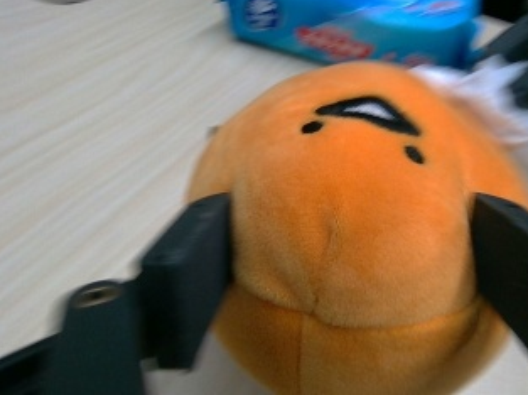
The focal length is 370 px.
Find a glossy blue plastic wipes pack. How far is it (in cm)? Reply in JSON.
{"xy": [407, 27], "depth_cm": 26.3}
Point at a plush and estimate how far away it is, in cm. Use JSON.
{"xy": [355, 157], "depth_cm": 8.3}
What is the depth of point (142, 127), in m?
0.234
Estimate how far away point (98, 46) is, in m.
0.289
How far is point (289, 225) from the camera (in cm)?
8.0
